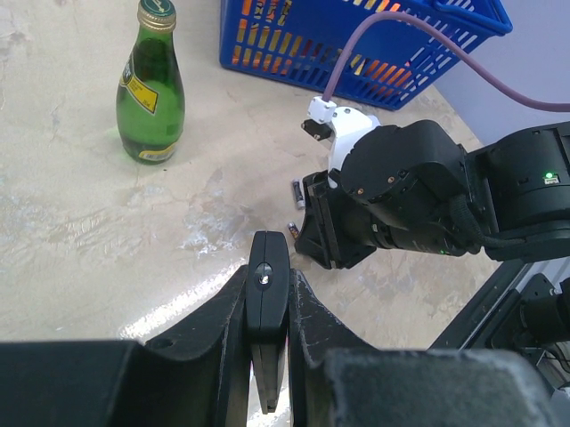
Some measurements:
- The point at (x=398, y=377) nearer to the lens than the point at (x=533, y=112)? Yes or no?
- Yes.
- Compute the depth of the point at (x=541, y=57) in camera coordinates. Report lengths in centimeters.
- Approx. 59.6 cm.
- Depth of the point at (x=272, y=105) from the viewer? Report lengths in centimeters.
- Approx. 52.3 cm.
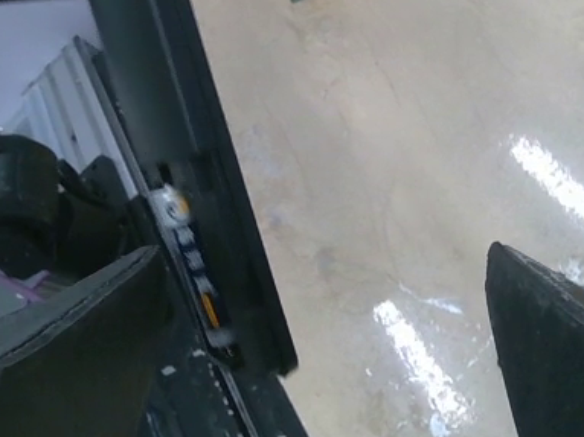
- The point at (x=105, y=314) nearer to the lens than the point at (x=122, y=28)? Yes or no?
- Yes.
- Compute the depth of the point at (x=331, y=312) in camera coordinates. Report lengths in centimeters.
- Approx. 39.7 cm.
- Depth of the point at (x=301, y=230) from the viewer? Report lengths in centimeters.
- Approx. 43.3 cm.
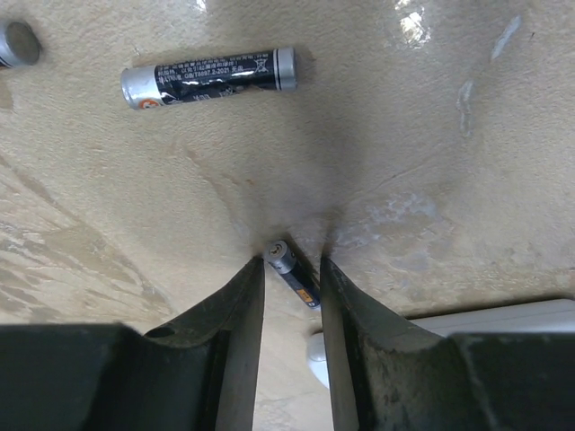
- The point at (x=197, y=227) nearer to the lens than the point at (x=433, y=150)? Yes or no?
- No.
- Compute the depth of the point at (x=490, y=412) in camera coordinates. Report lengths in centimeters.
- Approx. 2.9 cm.
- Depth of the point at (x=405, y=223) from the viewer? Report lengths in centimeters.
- Approx. 13.0 cm.
